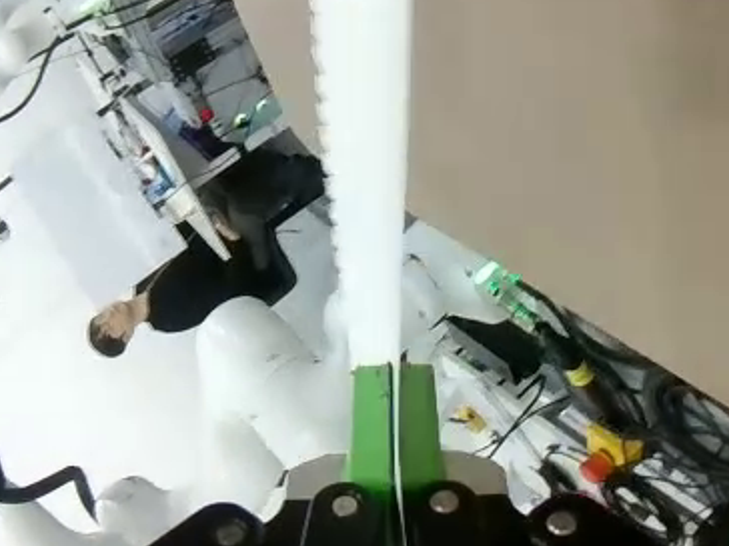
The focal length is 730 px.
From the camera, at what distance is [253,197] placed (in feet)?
11.30

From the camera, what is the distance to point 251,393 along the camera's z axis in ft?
2.74

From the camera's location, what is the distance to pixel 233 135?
3.40 metres

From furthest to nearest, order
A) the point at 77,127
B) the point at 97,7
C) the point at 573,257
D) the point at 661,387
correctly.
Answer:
the point at 77,127 → the point at 97,7 → the point at 661,387 → the point at 573,257

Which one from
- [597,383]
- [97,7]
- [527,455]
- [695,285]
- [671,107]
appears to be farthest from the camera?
[97,7]

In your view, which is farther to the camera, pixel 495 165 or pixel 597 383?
pixel 597 383

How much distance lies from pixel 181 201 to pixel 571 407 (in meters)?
2.34

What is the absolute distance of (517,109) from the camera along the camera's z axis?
0.48m

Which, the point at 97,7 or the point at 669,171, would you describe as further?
the point at 97,7

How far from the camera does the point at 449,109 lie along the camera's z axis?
1.859ft

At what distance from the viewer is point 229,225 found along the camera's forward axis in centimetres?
339.4

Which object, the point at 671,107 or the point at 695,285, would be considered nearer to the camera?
the point at 671,107

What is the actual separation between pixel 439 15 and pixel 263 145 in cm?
308.0

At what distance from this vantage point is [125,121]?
309.9cm

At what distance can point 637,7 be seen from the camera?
12.71 inches

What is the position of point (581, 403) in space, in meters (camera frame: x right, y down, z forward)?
(0.304, 0.187, 0.989)

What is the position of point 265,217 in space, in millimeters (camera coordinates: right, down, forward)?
(-476, -264, 3449)

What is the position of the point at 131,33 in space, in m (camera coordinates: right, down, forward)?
(-0.958, -0.943, 2.719)

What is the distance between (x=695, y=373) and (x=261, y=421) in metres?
0.51

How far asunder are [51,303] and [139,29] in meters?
1.28

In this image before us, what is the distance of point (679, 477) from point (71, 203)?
2.72 m

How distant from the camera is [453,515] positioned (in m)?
0.10

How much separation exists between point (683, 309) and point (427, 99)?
0.27 meters
